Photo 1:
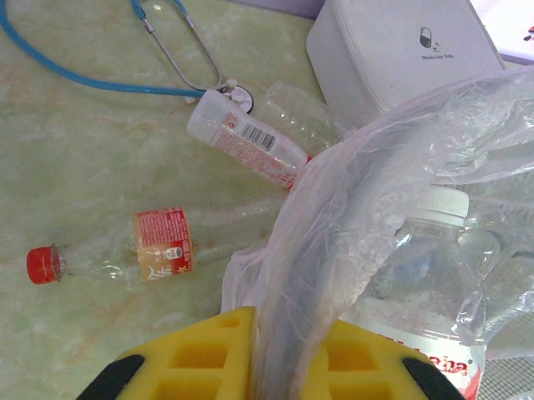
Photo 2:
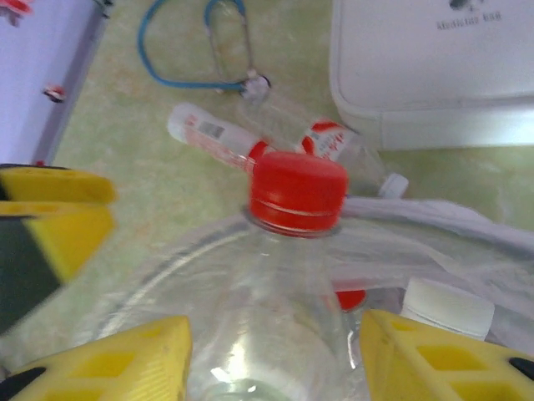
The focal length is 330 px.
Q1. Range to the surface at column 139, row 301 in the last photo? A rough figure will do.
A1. 144 millimetres.

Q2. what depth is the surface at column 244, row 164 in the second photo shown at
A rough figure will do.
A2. 417 millimetres.

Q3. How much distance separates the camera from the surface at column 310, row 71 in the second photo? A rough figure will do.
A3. 457 millimetres.

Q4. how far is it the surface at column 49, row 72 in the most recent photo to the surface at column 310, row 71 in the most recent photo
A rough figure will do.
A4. 541 millimetres.

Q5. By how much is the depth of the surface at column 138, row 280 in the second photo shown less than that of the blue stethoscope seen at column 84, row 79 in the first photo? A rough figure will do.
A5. 215 millimetres.

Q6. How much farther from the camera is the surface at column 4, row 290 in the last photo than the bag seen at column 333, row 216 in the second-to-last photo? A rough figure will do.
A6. 64 millimetres.

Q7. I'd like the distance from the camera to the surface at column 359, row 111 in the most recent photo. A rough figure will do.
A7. 326 millimetres.

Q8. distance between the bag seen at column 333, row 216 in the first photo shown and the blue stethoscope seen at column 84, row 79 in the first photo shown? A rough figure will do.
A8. 382 millimetres.

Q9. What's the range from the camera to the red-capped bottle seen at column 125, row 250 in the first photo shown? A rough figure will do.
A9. 320 millimetres.

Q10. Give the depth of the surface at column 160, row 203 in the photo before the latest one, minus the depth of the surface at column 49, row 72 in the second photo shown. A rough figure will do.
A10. -299 millimetres.

